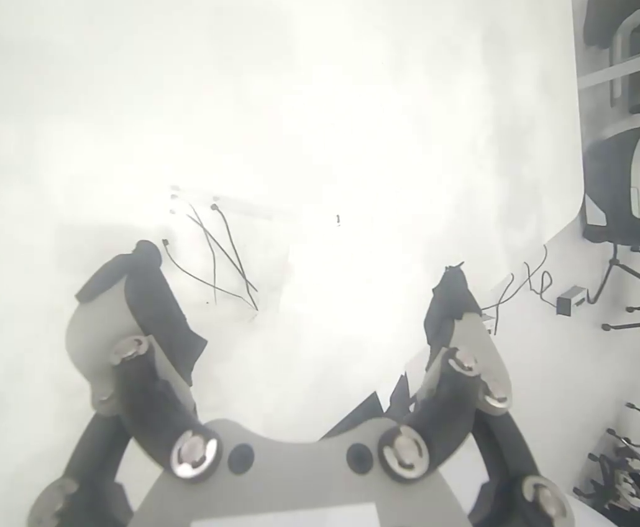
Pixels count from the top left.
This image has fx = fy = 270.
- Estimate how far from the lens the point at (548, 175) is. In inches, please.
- Close to 18.6 inches.
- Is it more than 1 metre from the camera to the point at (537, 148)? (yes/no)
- no
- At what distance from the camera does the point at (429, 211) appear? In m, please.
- I'd estimate 0.350 metres.
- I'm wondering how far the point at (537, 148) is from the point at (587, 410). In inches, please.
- Straight line: 125.5 inches.
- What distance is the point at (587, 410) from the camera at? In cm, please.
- I'd estimate 251.2 centimetres.
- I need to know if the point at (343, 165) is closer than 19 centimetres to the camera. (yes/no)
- no
